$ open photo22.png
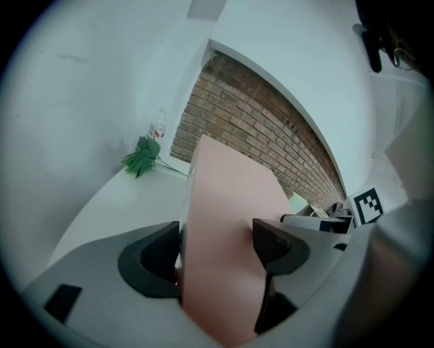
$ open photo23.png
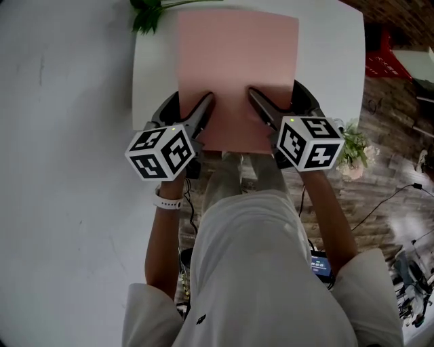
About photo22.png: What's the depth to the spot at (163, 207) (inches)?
Roughly 11.1 in from the viewpoint.
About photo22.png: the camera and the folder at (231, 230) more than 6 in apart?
Nope.
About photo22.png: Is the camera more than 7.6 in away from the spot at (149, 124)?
Yep.
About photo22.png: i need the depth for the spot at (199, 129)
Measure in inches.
About 26.1 in from the camera.
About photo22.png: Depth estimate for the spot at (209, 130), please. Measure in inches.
Its depth is about 26.6 in.
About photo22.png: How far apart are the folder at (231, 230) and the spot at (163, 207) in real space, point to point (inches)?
Straight line: 11.1 in.
